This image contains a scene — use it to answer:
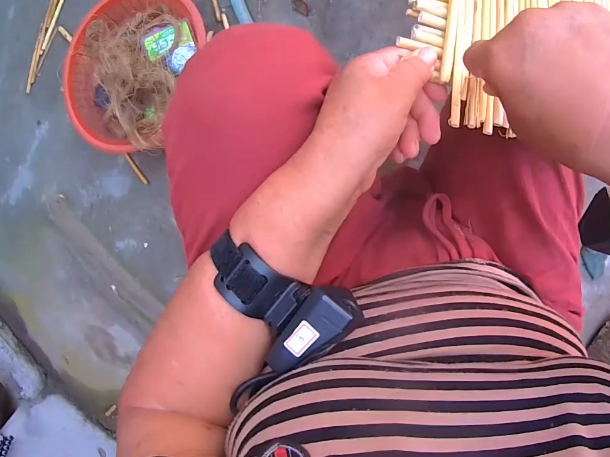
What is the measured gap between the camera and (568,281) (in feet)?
1.070

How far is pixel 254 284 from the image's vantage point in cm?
23.1

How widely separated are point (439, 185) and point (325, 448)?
11.65 inches

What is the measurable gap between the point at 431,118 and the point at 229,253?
161 millimetres

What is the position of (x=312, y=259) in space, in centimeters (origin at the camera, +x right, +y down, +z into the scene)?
(0.4, 2.0, 25.3)

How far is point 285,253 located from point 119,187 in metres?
0.569

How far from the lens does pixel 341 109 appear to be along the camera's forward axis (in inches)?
8.63

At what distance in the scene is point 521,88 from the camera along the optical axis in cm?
14.1

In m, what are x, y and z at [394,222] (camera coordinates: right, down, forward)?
(0.085, -0.006, 0.362)

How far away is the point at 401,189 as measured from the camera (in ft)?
1.268

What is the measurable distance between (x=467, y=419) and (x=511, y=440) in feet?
0.084

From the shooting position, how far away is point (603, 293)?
0.690 m

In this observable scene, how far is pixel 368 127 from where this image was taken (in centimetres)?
21.5

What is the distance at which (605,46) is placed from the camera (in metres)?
0.113

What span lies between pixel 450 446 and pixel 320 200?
0.490 ft

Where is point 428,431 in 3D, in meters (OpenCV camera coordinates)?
(0.053, 0.097, 0.158)

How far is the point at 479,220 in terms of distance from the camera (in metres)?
0.343
